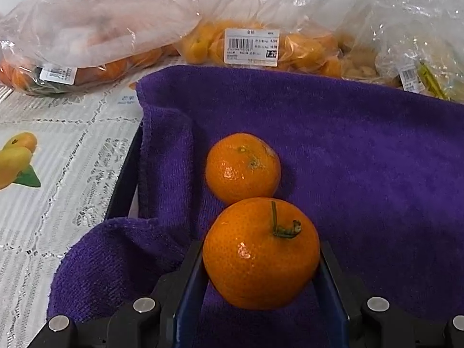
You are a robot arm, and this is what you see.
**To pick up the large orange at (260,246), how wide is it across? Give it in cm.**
3.8 centimeters.

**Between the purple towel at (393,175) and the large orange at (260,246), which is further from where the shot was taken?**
The purple towel.

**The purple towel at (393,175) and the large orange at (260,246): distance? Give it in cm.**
15.2 centimeters.

